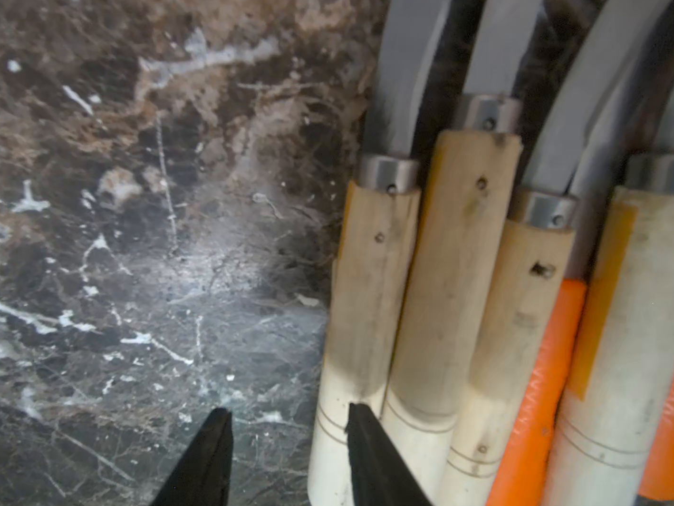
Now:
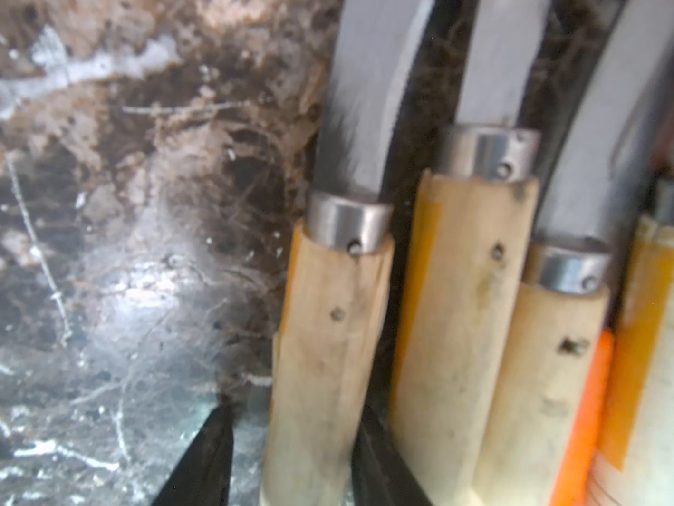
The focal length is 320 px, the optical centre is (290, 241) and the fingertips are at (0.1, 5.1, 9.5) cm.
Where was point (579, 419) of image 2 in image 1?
[548, 342]
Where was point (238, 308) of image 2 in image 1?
[298, 239]
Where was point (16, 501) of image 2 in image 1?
[115, 382]
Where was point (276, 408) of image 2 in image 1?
[334, 311]
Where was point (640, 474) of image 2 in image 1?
[597, 401]
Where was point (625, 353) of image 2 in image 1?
[594, 298]
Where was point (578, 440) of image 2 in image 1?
[549, 371]
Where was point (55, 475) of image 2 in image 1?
[146, 363]
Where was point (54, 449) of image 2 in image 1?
[149, 341]
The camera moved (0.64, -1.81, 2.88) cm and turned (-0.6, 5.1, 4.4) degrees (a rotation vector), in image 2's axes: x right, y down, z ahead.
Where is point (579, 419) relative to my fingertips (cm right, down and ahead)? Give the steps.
Same point in image 1: (548, 342)
Lens distortion: small
Corrected for the turn = (548, 342) rotated by (0.6, -5.1, -4.4) degrees = (510, 314)
Parallax in y = 314 - 419 = -105 px
Pixels from centre = 314 - 241 = 73 px
Depth = (focal length · move down - pixels from centre · move ahead) / parallax = (320 · (-1.81) - 73 · 2.88) / (-105) = (-579.2 - 210.24) / (-105) = -789.44 / (-105) = 7.5 cm
Right of the camera ≈ 6.8 cm
Down from the camera ≈ 3.9 cm
From the fingertips = (right, down, depth) - fingertips = (6.8, 3.9, 7.5) - (0.1, 5.1, 9.5) = (6.7, -1.2, -2.0) cm
Is that point where the fingertips would close? no
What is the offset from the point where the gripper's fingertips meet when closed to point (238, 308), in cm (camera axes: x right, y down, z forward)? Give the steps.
Same point in image 1: (298, 239)
Lens distortion: small, but non-square pixels can throw off triangulation
Estimated depth ≈ 8.4 cm
Right of the camera ≈ -1.4 cm
Down from the camera ≈ 1.6 cm
From the fingertips = (right, down, depth) - fingertips = (-1.4, 1.6, 8.4) - (0.1, 5.1, 9.5) = (-1.5, -3.5, -1.1) cm
Is that point where the fingertips would close? no
